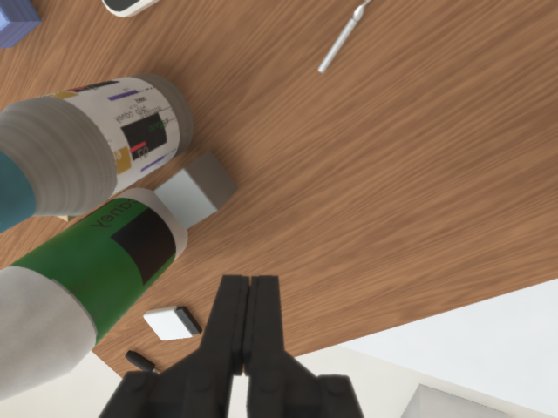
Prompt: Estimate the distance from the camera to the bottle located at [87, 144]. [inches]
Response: 5.0 inches.

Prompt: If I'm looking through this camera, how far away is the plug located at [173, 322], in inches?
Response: 11.0 inches.

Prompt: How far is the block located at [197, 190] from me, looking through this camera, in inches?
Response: 6.9 inches.

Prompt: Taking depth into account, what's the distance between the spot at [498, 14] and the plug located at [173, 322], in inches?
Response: 11.2 inches.

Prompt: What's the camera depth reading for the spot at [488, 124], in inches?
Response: 5.7 inches.

